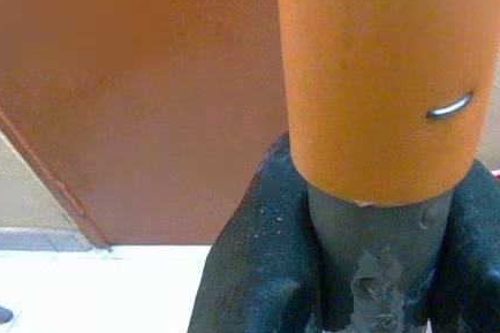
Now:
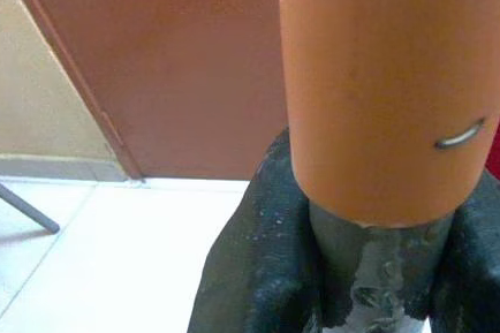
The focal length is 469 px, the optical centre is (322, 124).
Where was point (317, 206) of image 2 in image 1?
on the gripper
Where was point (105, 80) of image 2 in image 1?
[55, 147]
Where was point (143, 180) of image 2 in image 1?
[109, 249]
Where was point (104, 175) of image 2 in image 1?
[64, 246]
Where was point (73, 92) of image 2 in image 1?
[19, 161]
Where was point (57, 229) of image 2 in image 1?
[10, 317]
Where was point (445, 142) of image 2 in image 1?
moved
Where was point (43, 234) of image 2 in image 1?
out of view
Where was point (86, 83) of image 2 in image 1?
[34, 151]
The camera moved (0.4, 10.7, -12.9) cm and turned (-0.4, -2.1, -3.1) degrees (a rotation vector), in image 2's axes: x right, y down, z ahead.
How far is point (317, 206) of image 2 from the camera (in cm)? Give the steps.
Match in image 1: it moves with the camera, so can't triangulate
Depth ~ 6.2 cm
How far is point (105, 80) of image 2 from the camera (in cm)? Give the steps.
Match in image 1: (55, 147)
Lens distortion: small
With the camera's turn undone = (55, 147) rotated by (0.4, 2.1, 3.1) degrees = (77, 130)
Disparity in y = 130 - 80 = 50 px
Pixels from centre = 130 - 124 = 6 px
Depth = (focal length * move down - pixels from centre * move ahead) / disparity = (469 * 10.7 - 6 * (-12.9)) / 50 = (5018.3 - (-77.4)) / 50 = 5095.7 / 50 = 101.9 cm
